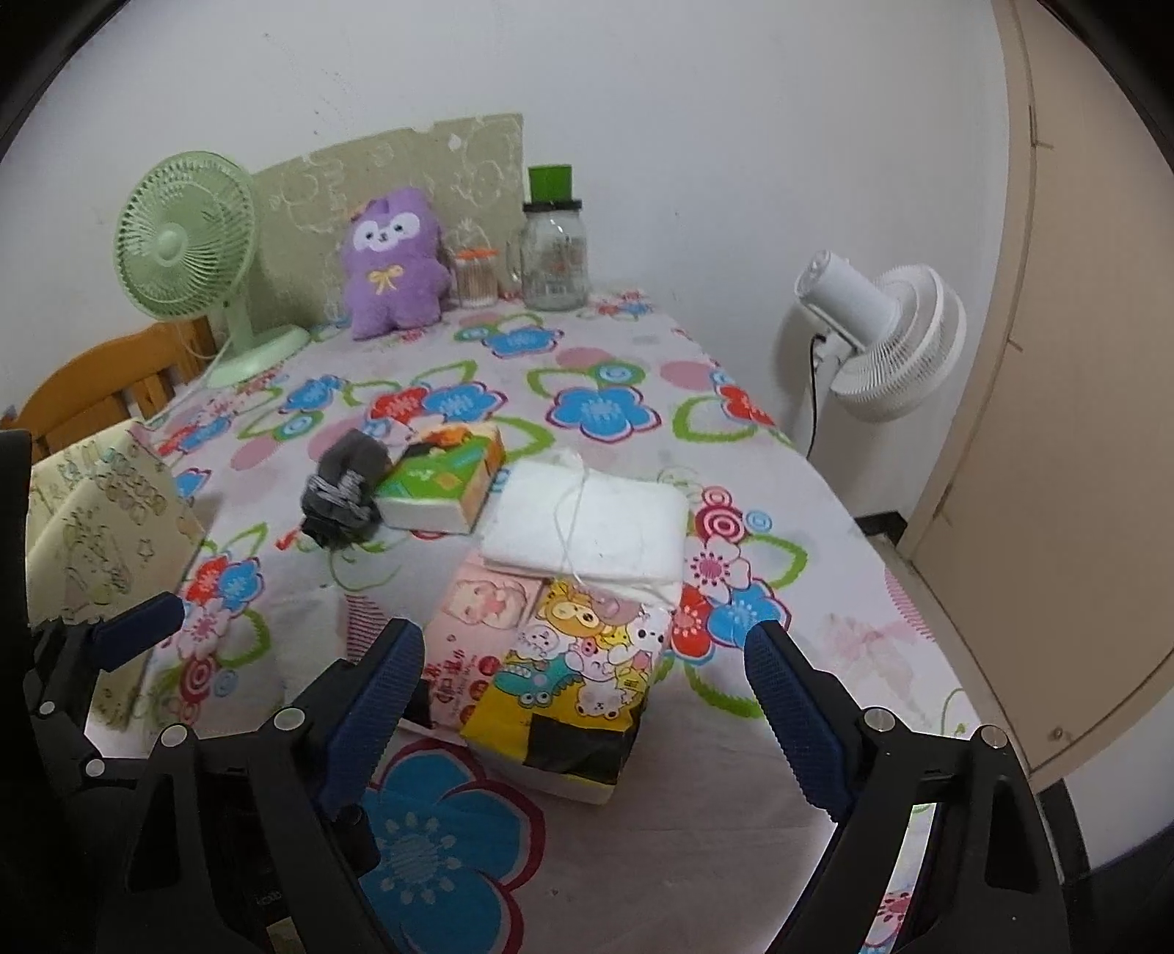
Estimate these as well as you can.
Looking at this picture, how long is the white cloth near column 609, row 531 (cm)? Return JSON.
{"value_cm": 8.5}
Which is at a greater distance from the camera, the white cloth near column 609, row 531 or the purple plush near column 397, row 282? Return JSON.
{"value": "purple plush"}
